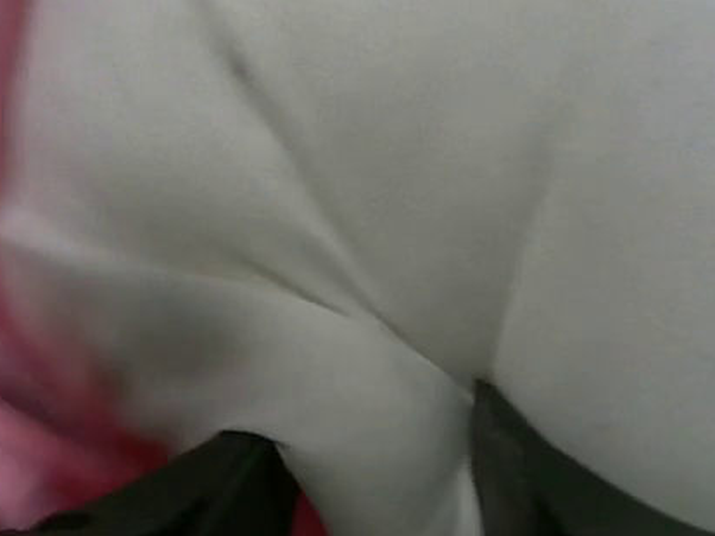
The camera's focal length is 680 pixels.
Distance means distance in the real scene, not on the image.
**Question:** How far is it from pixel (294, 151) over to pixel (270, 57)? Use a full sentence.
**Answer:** The vector from pixel (294, 151) to pixel (270, 57) has a length of 0.7 inches.

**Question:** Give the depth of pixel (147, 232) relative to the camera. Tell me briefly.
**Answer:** The photo places pixel (147, 232) at a depth of 5.2 inches.

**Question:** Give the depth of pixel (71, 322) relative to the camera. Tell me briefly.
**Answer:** The range from the camera to pixel (71, 322) is 5.3 inches.

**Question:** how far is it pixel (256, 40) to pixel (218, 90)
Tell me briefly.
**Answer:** Pixel (256, 40) and pixel (218, 90) are 0.5 inches apart.

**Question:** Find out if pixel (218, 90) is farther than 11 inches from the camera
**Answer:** no

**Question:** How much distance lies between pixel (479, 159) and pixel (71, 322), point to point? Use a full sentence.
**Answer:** Pixel (71, 322) lies at a distance from pixel (479, 159) of about 3.3 inches.

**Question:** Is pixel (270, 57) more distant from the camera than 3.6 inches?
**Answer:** yes

